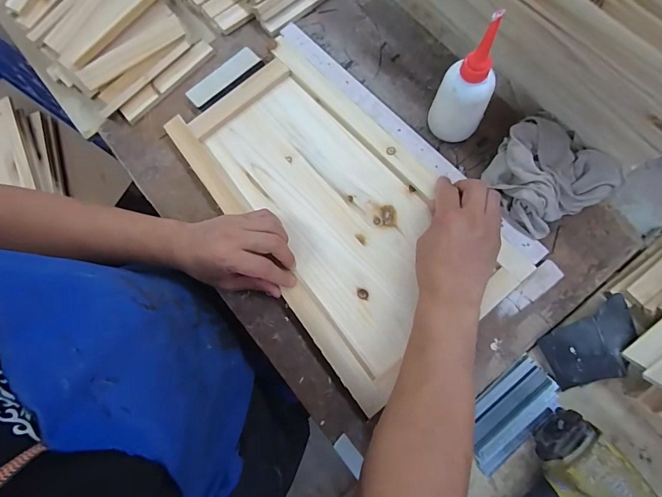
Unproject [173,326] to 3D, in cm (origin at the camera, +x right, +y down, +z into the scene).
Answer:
(-16.3, 8.0, 36.4)

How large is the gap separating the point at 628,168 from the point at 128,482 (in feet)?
1.879

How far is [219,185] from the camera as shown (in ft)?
1.527

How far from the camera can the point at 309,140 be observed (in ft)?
1.530

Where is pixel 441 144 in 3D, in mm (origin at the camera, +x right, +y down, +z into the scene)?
(146, -138, 467)

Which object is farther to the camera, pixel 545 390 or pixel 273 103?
pixel 273 103

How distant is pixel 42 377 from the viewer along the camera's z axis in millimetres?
214

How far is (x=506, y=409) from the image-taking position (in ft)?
1.306

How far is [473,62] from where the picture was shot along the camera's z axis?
359mm

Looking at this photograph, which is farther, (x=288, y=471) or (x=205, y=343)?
(x=288, y=471)

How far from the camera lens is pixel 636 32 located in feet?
1.025

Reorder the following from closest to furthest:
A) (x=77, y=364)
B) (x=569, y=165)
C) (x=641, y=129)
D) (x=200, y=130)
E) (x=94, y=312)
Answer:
(x=77, y=364) → (x=94, y=312) → (x=641, y=129) → (x=569, y=165) → (x=200, y=130)

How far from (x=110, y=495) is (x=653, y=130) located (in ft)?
1.771

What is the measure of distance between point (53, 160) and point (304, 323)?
804 millimetres

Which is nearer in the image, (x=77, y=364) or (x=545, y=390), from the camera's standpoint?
(x=77, y=364)

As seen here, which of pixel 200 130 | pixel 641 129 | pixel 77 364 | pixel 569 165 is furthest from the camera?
pixel 200 130

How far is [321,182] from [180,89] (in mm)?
254

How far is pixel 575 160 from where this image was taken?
0.423m

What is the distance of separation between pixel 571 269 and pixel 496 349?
13.4cm

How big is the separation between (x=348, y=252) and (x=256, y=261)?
0.381 feet

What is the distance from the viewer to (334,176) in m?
0.455

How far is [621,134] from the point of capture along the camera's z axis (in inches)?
15.09

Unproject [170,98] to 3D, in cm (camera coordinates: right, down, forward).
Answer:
(-22.9, -21.4, 50.2)
